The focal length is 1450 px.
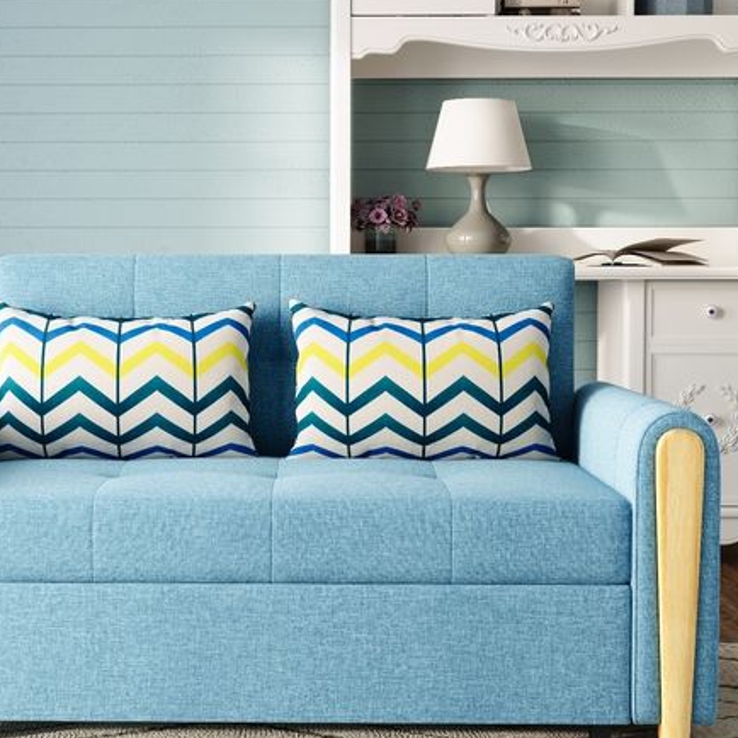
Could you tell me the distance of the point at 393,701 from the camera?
244 cm

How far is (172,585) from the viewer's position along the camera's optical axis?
95.4 inches

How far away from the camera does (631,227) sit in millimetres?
4794

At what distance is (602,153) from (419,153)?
599 mm

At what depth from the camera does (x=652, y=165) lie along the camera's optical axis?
482 centimetres

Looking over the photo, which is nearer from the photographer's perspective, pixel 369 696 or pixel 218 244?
pixel 369 696

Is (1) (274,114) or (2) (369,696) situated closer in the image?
(2) (369,696)

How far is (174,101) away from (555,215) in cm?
130

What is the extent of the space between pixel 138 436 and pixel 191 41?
2.11 metres

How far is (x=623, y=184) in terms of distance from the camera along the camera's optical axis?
15.8 feet

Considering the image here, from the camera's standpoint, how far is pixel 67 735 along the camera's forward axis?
8.35 feet

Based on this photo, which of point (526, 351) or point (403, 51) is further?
point (403, 51)

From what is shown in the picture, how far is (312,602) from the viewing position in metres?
2.42

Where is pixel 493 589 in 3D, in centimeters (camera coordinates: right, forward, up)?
(21, 244, -37)

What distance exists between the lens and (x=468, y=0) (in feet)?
14.4

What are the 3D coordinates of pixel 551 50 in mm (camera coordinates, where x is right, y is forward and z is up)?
(554, 4451, 970)

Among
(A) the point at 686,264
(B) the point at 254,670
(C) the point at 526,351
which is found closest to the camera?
(B) the point at 254,670

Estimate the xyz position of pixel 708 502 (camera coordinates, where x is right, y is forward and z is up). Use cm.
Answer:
(55, 242, -22)

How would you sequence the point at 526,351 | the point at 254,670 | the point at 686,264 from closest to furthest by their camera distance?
the point at 254,670
the point at 526,351
the point at 686,264

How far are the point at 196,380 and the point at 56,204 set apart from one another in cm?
192

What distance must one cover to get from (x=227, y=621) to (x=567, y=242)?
2.63m

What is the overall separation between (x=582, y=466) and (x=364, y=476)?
53 cm

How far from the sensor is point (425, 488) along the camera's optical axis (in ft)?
8.24
